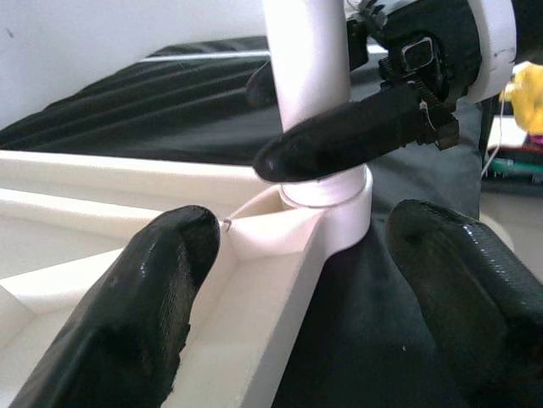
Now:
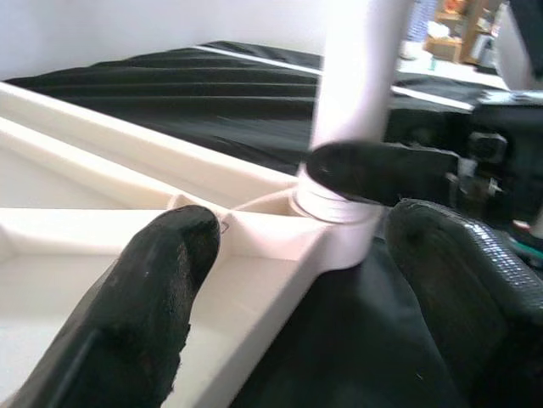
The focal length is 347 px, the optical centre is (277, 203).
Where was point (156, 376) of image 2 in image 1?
on the gripper
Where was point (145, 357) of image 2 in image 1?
on the gripper
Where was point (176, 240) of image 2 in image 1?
on the gripper
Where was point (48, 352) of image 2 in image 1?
on the gripper
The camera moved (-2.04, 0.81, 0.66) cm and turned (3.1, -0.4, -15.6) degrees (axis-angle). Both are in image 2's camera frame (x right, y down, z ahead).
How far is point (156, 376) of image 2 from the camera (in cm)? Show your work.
Same point in image 1: it moves with the camera, so can't triangulate
Depth ≈ 6.5 cm
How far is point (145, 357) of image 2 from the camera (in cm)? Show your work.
Same point in image 1: it moves with the camera, so can't triangulate
Depth ≈ 6.2 cm
